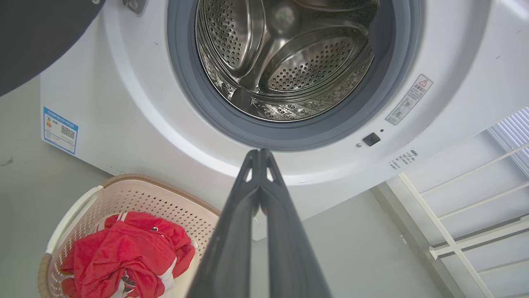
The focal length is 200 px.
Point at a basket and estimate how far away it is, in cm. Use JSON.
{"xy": [129, 193], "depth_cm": 42.1}
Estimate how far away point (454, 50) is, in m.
0.255
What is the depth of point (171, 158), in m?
0.416
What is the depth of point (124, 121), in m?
0.368
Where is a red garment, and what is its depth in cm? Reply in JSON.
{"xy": [137, 253], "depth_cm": 35.1}
